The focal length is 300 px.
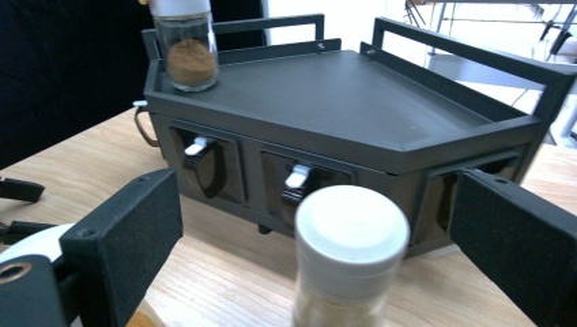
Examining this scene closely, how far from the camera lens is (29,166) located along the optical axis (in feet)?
1.248

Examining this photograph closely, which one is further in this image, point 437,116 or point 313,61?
point 313,61

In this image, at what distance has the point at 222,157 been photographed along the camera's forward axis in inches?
9.57

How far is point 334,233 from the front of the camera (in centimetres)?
11.8

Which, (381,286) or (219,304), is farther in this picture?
(219,304)

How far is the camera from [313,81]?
309 mm

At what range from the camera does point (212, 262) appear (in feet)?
0.797

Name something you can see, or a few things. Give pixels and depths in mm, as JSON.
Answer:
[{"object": "white-capped spice jar", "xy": [350, 256], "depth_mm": 110}]

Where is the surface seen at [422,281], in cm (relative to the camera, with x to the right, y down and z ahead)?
(10.1, 8.9, 22.2)

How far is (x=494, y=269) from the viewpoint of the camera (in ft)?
0.267

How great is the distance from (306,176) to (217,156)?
8.7 cm

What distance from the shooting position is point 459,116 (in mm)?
235

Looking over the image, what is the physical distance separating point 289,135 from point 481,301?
0.178m

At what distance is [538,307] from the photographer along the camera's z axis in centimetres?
6.9

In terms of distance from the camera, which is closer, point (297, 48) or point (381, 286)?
point (381, 286)

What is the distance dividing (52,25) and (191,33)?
1137 millimetres

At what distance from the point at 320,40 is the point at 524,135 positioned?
26.4 cm

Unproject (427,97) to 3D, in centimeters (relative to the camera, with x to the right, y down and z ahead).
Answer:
(12.6, -6.0, 26.6)
